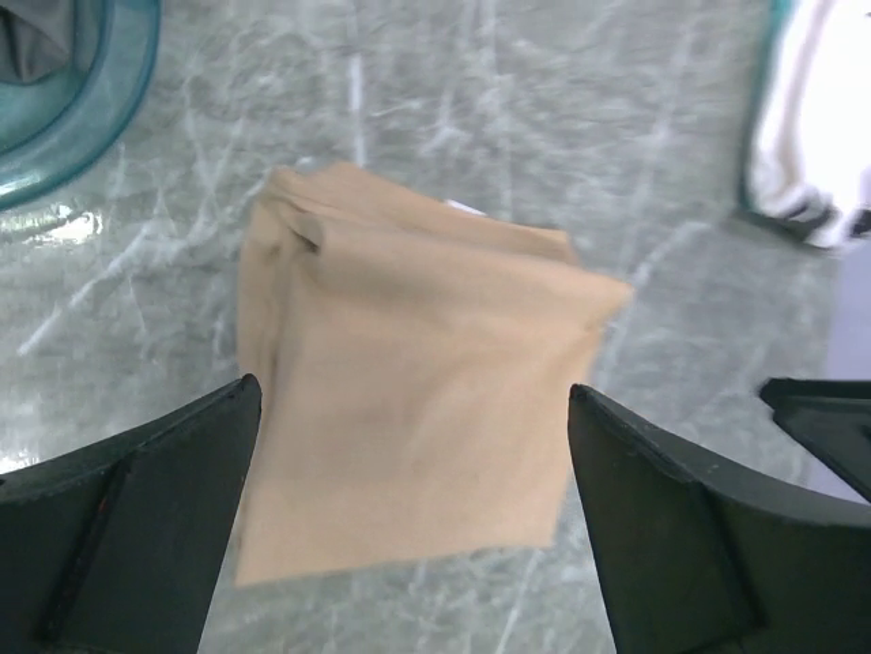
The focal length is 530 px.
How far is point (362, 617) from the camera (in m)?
0.348
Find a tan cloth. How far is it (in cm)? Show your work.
Position in the image: (418, 334)
Edges: (432, 556), (433, 200)
Size in pixels = √((433 - 432)² + (556 - 200)²) = 356 px
Actual size ≈ 23.0 cm
Distance = focal length × actual size / size in pixels = 530 × 23.0 / 356 = 34.2 cm
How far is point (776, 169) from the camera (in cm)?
47.4
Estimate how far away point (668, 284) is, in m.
0.472
